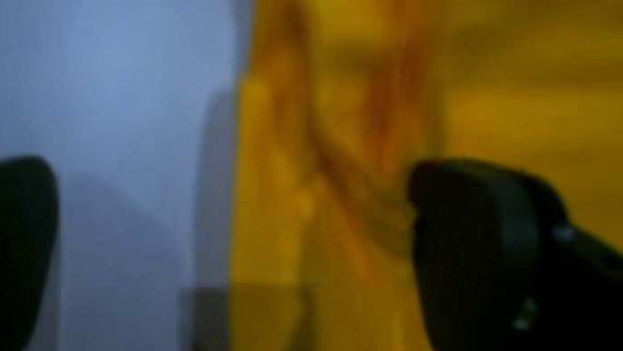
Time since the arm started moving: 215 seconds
<question>How far is the surface at [521, 58] from where the picture was taken? No need to be exact.</question>
<answer>5 inches</answer>
<question>From the surface at [294, 345], how far is the spot at [556, 65]? No need to be exact.</question>
<answer>4 inches</answer>
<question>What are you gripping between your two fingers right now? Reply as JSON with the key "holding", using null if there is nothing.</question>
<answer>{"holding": null}</answer>
<question>Measure how far the surface at [67, 278] and the surface at [471, 6] are from each other. No need to be exact.</question>
<answer>5 inches</answer>
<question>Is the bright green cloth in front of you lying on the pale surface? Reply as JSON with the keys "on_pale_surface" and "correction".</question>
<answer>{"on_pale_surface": true, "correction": "The cloth is yellow with orange areas, not bright green."}</answer>
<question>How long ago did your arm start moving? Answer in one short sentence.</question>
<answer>My arm started moving 215 seconds ago.</answer>
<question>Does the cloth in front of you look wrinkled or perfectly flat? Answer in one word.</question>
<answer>Wrinkled</answer>
